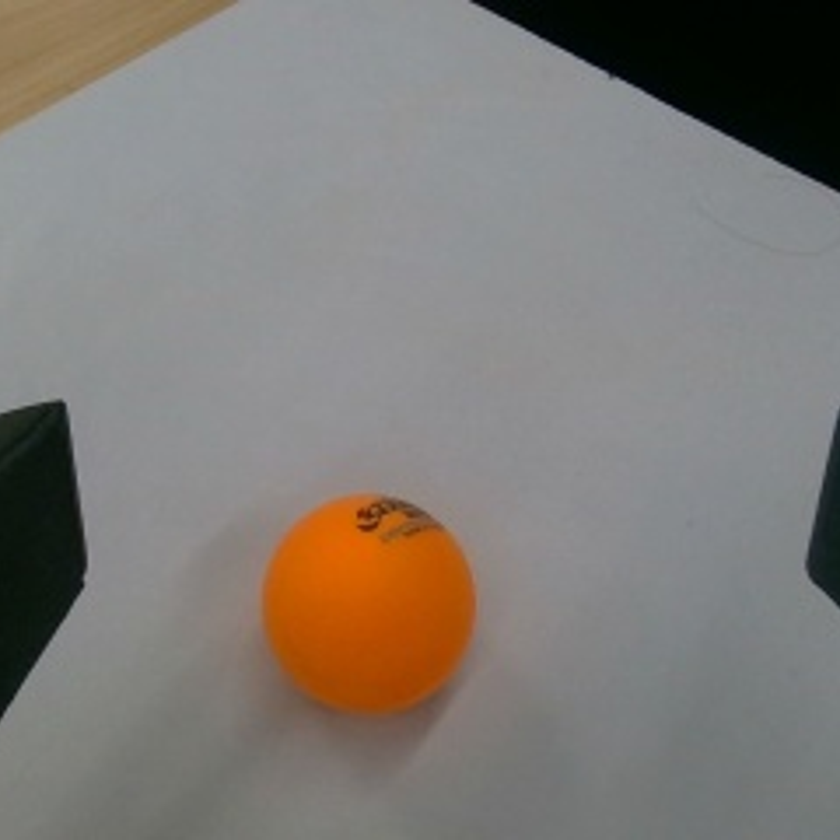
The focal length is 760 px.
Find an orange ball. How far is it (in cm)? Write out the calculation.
Pixel: (365, 603)
Edges: (369, 495), (369, 712)
Size in pixels = 712 - 495 = 217 px
Actual size ≈ 3.9 cm
Depth = focal length * actual size / size in pixels = 760 * 3.9 / 217 = 13.7 cm
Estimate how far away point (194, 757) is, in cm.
14.3
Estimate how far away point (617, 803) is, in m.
0.15
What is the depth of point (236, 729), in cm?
14.7
